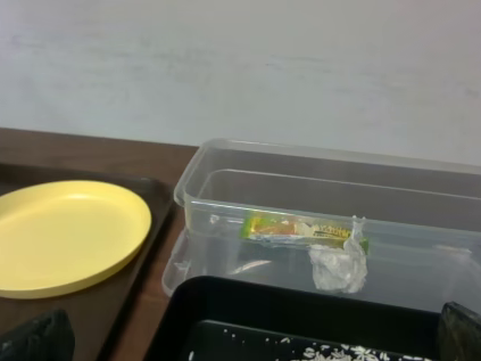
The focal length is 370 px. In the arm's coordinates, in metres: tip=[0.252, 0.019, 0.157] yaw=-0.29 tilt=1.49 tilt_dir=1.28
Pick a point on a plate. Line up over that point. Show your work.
Plate: at (57, 234)
Where the gripper would land: below the picture
Offset right in the picture: about -0.191 m
Offset up in the picture: about 0.250 m
Picture right, in the arm's axes = (cos(yaw), sin(yaw)) = (cos(-0.29), sin(-0.29)) = (0.958, -0.286)
Picture up, in the arm's axes = (-sin(yaw), cos(yaw)) = (0.286, 0.958)
Move = offset right * picture right + offset up * picture up = -0.191 * (0.958, -0.286) + 0.250 * (0.286, 0.958) = (-0.111, 0.294) m
Goal = tip + move = (0.252, 0.019) + (-0.111, 0.294) = (0.141, 0.313) m
Distance to move = sqrt((-0.111)^2 + 0.294^2) = 0.314 m
Lined up before the move (within 0.02 m)? 0.314 >= 0.02, so no
